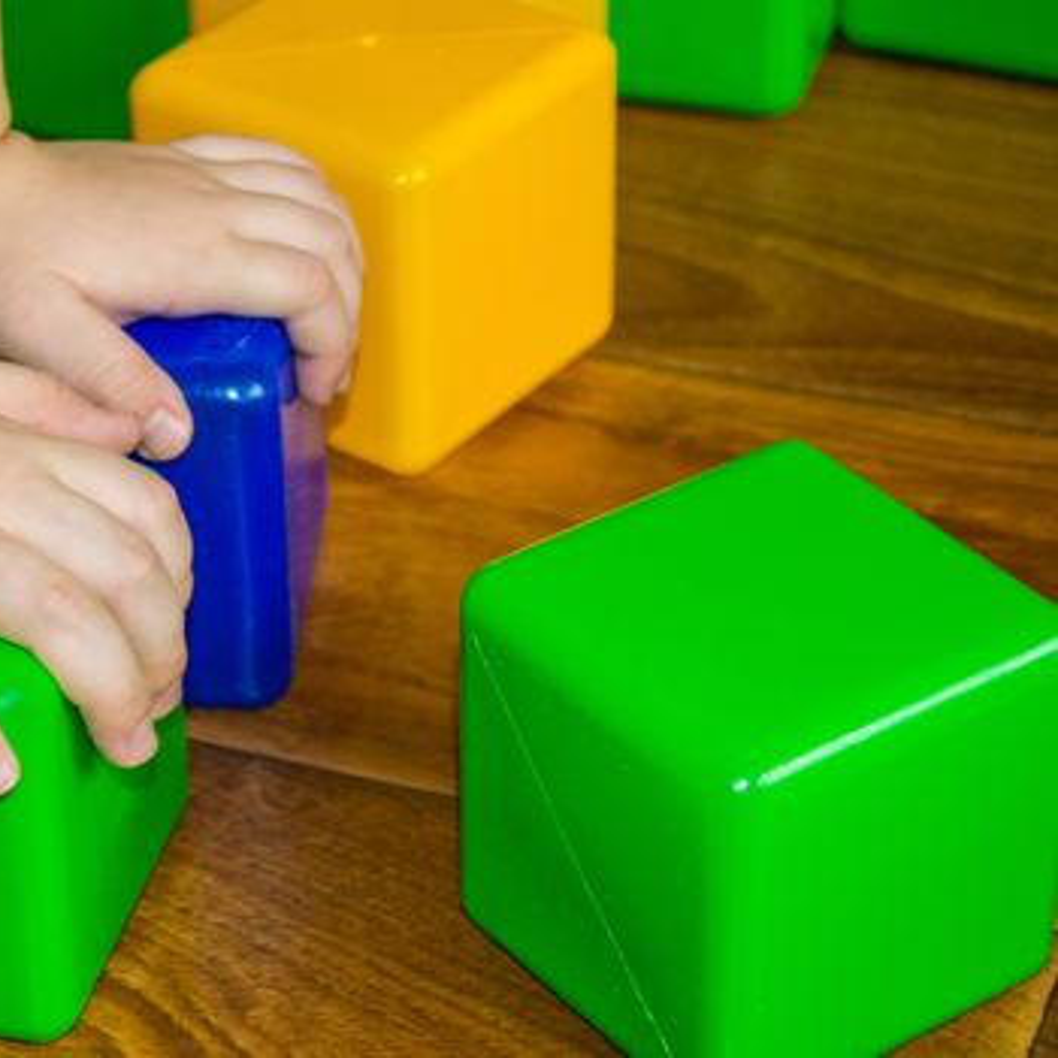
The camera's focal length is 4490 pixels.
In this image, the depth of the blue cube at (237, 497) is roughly 81.2 cm.
